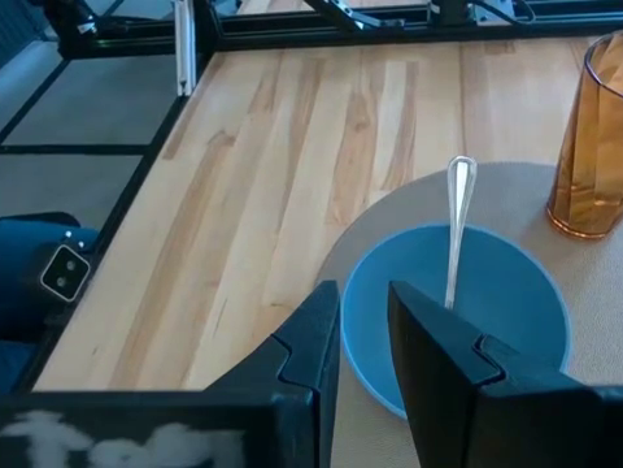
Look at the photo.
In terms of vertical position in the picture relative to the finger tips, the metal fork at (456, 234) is further up.
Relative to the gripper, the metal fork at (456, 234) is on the right.
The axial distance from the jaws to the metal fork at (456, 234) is 8.0 inches.
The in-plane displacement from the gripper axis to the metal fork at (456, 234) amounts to 3.3 inches right and 2.3 inches down.
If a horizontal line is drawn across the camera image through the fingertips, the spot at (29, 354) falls below it.
